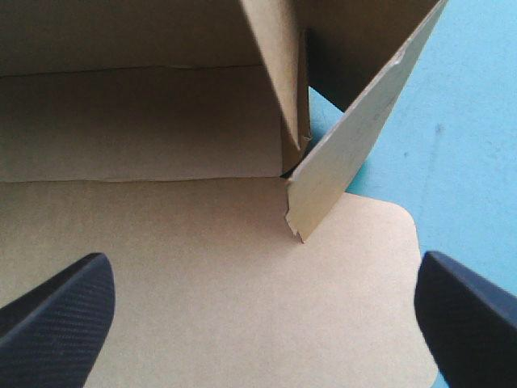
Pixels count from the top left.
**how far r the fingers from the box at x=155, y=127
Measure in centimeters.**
Around 24.8 centimeters, I'd say.

